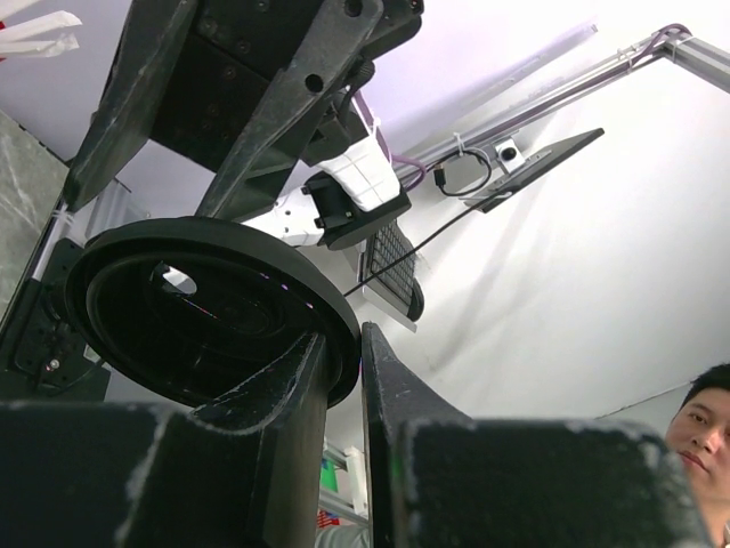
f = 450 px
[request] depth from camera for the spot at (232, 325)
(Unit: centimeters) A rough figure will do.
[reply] 16 cm
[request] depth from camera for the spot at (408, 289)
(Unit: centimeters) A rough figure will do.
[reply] 96 cm
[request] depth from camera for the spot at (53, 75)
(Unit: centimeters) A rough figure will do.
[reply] 61 cm
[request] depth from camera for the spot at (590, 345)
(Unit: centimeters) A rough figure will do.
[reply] 159 cm
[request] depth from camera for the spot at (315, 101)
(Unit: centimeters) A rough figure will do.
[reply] 17 cm
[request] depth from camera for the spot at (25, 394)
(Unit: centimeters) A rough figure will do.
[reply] 44 cm
